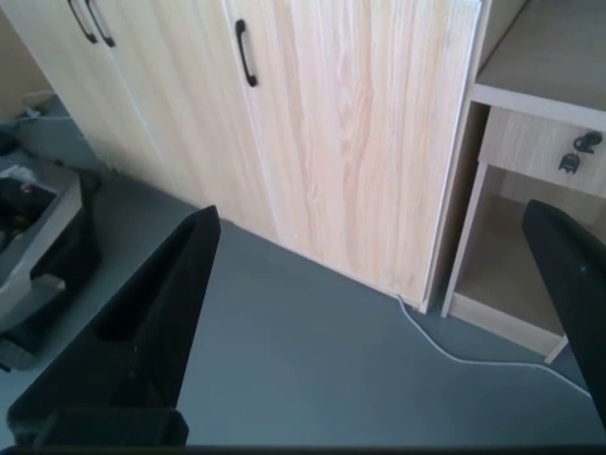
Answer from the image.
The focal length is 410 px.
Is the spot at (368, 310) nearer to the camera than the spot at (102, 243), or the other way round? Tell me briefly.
The spot at (368, 310), by the look of it.
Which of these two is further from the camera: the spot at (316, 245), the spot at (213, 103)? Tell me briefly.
The spot at (316, 245).
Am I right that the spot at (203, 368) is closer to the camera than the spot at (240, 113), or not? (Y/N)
N.
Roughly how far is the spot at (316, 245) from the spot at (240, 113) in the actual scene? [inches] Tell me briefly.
About 14.2 inches.
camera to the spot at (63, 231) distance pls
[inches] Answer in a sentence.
It's roughly 40.3 inches from the lens.
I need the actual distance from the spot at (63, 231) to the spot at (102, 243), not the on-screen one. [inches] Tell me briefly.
About 7.7 inches.
